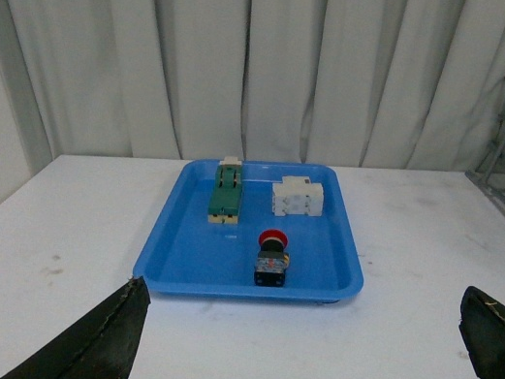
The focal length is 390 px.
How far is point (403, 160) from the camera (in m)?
0.750
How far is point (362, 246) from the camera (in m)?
0.545
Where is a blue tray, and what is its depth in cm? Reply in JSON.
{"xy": [187, 259], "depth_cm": 50.9}
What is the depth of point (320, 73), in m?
0.636
